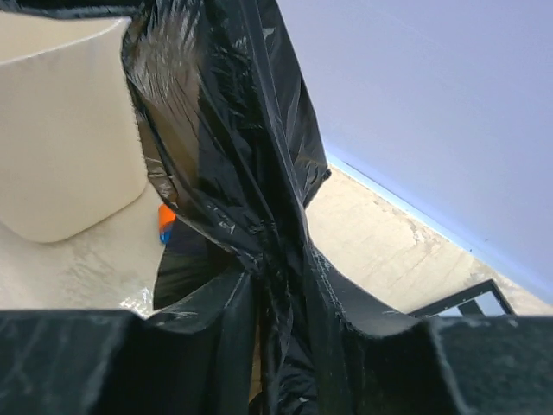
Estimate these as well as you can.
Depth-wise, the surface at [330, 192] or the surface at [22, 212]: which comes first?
The surface at [22, 212].
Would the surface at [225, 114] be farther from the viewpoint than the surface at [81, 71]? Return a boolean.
False
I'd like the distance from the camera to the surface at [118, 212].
Looks like 0.475 m.
